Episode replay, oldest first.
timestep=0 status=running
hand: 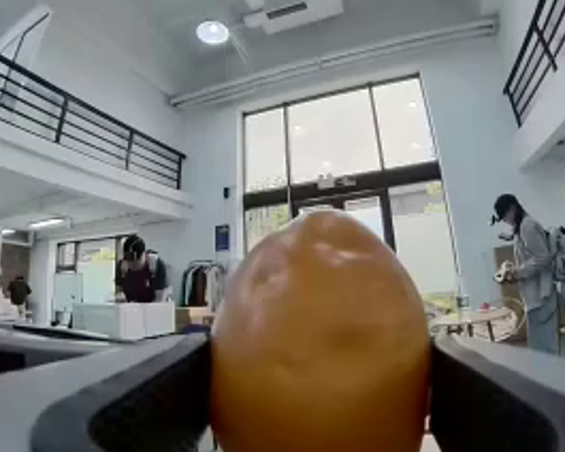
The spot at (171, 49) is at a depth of 5.5 m.
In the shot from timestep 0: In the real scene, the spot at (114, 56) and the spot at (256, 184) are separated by 3.2 m, point to point.
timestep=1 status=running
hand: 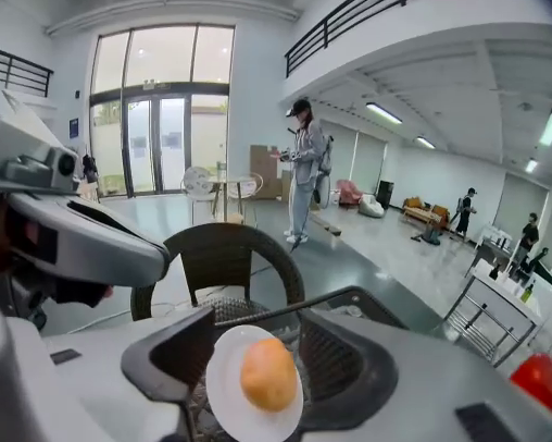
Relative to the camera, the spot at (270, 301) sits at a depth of 1.1 m.
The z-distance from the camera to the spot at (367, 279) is 1.5 m.
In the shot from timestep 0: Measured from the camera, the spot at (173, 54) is 5.6 m away.
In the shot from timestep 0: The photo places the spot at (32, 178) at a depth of 3.4 m.
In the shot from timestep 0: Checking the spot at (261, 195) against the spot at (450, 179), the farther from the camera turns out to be the spot at (261, 195).
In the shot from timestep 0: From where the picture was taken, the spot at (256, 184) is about 5.6 m away.
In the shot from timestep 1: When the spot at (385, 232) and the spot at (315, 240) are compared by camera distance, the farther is the spot at (385, 232).
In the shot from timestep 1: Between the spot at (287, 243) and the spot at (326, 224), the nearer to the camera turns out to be the spot at (287, 243).
